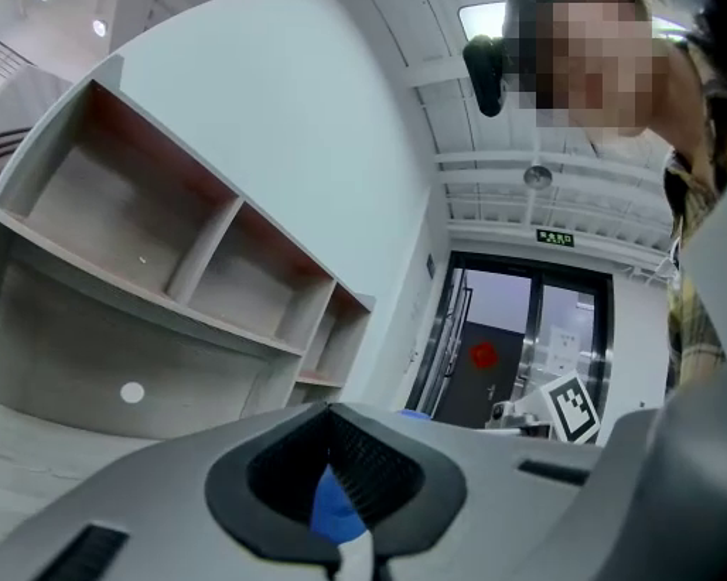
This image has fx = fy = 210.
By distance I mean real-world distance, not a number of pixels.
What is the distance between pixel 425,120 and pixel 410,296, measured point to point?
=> 1.38 m
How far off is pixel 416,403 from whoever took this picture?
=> 2.19 m
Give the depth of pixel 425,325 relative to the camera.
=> 2.13 m
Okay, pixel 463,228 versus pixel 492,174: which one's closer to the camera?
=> pixel 492,174
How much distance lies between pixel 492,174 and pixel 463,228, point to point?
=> 0.69 m
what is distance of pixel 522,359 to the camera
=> 1.94 m
